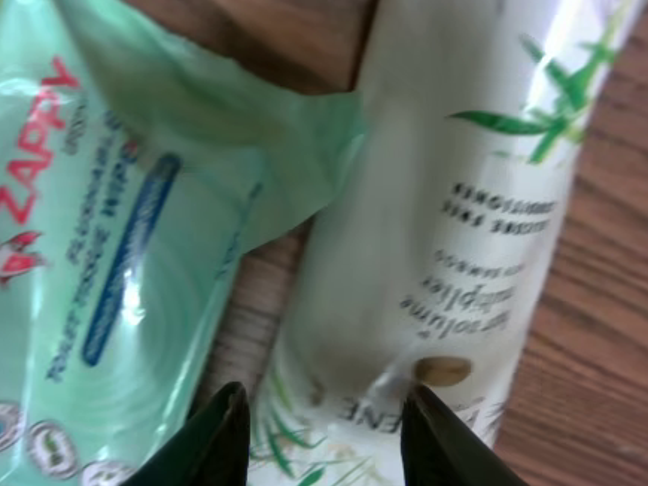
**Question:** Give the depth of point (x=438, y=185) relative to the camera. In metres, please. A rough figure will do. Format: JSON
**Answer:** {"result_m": 0.09}

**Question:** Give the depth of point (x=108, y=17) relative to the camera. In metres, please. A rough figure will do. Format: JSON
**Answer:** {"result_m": 0.11}

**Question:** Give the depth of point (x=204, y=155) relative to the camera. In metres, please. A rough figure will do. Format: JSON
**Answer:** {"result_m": 0.11}

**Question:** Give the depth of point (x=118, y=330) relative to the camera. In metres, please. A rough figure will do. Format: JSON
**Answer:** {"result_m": 0.12}

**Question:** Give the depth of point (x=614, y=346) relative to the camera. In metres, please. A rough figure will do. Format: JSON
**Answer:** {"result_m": 0.14}

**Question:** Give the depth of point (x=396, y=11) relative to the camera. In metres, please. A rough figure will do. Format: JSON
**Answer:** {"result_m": 0.10}

